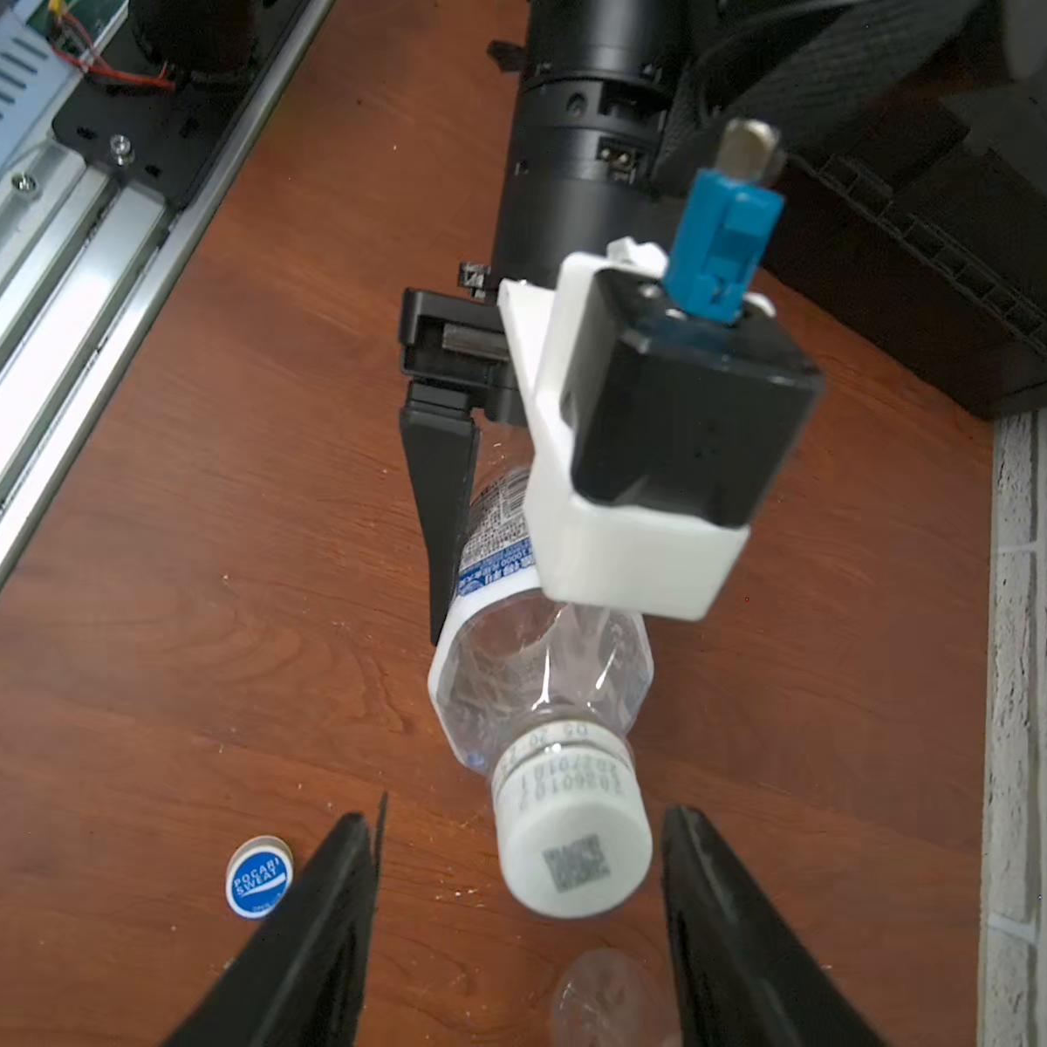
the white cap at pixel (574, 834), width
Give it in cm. 2.7 centimetres
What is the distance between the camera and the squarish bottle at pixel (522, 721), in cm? 12.2 centimetres
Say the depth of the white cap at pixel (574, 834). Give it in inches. 4.1 inches
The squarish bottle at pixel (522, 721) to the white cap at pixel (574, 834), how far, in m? 0.024 metres
